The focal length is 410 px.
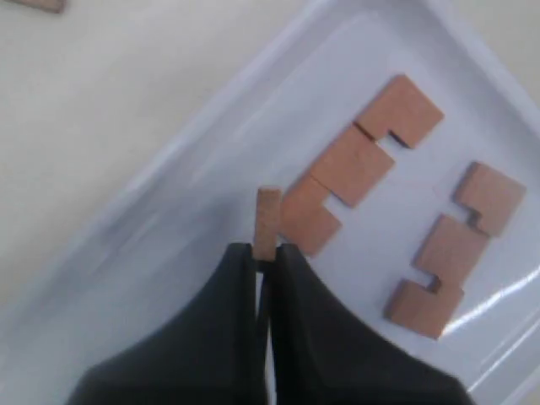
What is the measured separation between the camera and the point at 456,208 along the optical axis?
6.74 inches

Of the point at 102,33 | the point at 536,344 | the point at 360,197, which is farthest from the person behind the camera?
the point at 536,344

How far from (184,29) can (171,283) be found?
93 millimetres

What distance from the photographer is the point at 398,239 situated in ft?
0.557

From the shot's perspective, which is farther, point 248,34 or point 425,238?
point 425,238

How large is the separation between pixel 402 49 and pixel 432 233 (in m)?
0.074

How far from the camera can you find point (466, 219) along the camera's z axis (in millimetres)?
173

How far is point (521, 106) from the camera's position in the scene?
0.164 m

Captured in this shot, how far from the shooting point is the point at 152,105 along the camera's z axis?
148 mm

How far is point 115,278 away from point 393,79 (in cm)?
12.8

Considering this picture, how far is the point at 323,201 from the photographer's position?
160mm

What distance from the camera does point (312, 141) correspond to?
157 millimetres

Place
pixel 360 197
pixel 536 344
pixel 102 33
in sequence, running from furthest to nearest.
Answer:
pixel 536 344
pixel 360 197
pixel 102 33

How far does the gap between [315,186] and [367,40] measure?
5.7 cm

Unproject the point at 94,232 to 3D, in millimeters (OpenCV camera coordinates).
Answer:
(-62, 17, 148)

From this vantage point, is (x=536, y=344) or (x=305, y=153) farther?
(x=536, y=344)

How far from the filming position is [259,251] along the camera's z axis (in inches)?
4.27

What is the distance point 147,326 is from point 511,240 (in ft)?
0.504

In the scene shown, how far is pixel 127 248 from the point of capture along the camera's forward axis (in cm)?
15.5

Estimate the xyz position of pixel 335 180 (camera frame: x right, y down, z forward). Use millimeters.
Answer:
(26, -1, 159)

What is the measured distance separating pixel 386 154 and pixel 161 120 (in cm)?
8.6

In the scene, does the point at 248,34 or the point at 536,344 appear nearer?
the point at 248,34

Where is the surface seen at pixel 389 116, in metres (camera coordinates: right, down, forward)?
(0.045, -0.025, 0.156)
